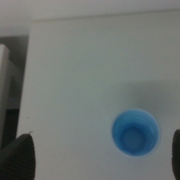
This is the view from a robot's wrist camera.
Estimate the straight-line distance from the gripper tips to the cup near x=135, y=132.
286 millimetres
